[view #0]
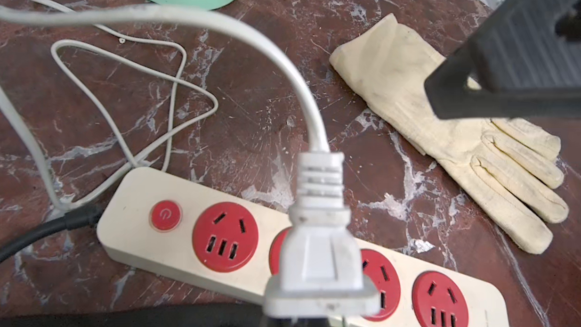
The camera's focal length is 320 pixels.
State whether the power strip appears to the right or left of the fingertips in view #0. Left.
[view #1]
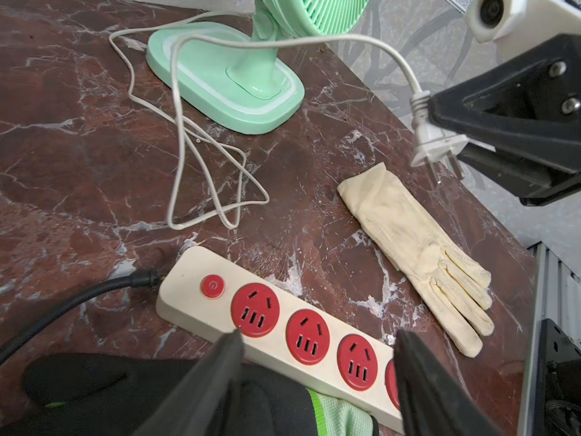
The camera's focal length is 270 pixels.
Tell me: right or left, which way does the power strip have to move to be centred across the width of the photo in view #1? Right.
